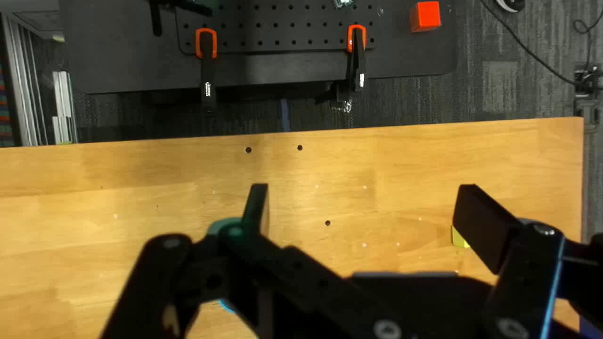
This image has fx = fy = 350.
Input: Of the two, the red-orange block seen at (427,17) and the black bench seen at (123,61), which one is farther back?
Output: The red-orange block.
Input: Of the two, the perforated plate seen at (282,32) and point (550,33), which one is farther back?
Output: Point (550,33).
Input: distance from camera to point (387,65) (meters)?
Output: 0.599 meters.
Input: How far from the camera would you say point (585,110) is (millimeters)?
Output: 1774 millimeters.
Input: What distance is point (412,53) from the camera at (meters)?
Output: 0.608 meters.
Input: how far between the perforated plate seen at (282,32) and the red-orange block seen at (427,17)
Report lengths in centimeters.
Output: 24.8 centimeters.
